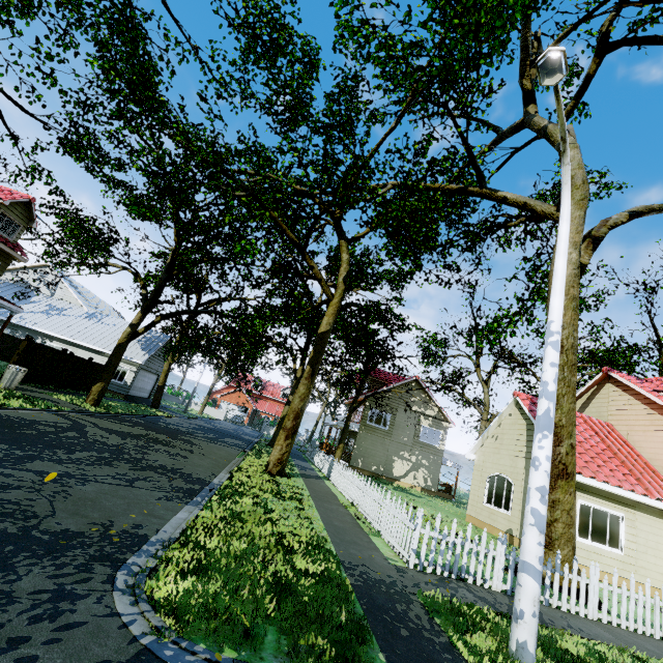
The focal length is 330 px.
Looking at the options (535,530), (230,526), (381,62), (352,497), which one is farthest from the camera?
(381,62)

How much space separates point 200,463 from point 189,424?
15451mm

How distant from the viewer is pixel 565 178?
6504 millimetres

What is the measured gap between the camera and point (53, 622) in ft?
8.89

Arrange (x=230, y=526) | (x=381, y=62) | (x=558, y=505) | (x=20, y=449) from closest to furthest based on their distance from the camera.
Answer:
(x=230, y=526) → (x=20, y=449) → (x=558, y=505) → (x=381, y=62)

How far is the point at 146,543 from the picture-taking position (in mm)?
4527

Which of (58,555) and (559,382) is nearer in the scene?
(58,555)

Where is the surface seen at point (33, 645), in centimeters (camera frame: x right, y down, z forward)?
(-219, 231, 244)

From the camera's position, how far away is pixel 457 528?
13.3 meters

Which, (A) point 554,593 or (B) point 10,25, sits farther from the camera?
(B) point 10,25

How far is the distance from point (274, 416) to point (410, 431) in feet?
125

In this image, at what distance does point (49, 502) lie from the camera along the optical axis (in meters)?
4.81

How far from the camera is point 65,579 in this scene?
3273 millimetres

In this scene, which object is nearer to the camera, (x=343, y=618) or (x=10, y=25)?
(x=343, y=618)

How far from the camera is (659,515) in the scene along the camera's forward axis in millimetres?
12750

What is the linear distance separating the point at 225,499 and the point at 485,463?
14416mm

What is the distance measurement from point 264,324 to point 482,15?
15.9 m

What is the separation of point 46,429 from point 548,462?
39.2 ft

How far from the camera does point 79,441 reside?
8.96 meters

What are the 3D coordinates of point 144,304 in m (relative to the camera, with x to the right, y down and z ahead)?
(-10.43, -1.53, 18.48)

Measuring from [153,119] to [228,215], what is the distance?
455 cm

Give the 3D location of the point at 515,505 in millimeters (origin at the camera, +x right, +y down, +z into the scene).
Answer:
(8017, 7565, 14453)

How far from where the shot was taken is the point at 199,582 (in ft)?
12.5
